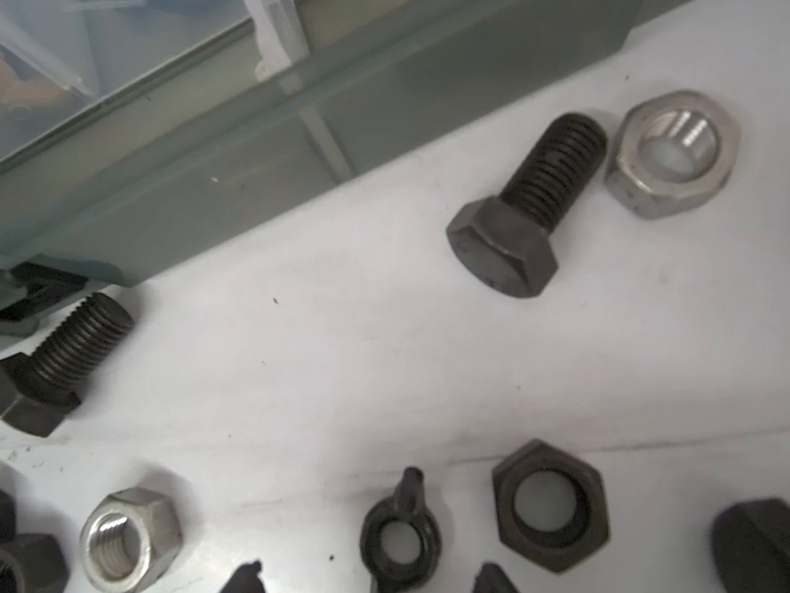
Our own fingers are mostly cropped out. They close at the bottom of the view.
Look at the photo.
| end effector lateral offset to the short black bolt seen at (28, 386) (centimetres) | 9.5 to the left |
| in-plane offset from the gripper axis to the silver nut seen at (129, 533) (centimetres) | 6.5 to the left, then 2.2 down |
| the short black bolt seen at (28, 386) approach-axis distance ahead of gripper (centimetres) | 5.2 |
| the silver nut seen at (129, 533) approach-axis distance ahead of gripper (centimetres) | 3.2 |
